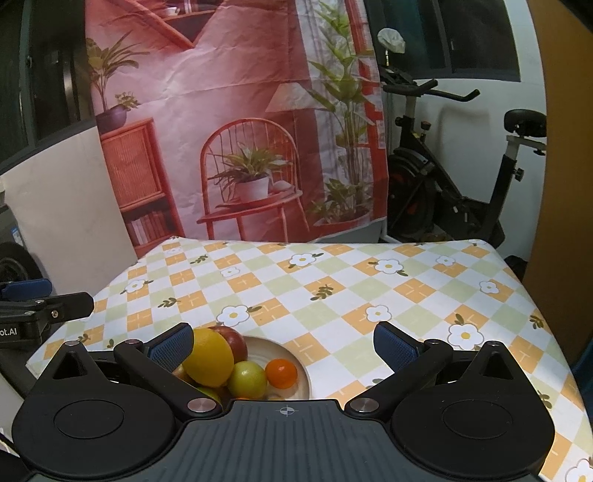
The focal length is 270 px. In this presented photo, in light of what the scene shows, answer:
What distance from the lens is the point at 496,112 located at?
0.893 m

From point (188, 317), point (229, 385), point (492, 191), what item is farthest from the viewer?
point (492, 191)

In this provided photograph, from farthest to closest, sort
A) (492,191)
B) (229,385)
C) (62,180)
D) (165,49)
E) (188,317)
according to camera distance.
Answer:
(492,191) → (62,180) → (165,49) → (188,317) → (229,385)

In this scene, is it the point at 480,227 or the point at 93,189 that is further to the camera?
the point at 93,189

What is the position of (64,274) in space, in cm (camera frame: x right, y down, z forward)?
(-115.3, 8.0, 111.7)

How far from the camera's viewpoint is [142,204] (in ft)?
3.044

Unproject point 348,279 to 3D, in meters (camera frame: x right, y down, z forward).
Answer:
(0.119, 0.037, 0.502)

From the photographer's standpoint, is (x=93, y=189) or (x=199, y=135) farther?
(x=93, y=189)

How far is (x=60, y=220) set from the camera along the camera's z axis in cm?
103.0

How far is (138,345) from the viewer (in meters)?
0.088

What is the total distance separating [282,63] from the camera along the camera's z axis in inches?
36.25

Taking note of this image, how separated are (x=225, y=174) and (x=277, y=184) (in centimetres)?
22.8

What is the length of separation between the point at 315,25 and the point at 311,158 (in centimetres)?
64.1

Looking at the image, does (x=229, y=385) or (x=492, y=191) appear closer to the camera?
(x=229, y=385)

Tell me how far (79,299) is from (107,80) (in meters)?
0.975

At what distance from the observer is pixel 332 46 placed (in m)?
0.957

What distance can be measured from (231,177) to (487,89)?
132.2 centimetres

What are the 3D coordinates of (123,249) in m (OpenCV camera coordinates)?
(-0.806, -0.050, 1.235)

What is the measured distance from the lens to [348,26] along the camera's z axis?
935 mm

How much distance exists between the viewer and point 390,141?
134.3 cm

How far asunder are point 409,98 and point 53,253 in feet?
6.452

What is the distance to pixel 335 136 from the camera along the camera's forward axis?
115.5cm

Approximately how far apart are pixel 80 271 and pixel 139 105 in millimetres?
900
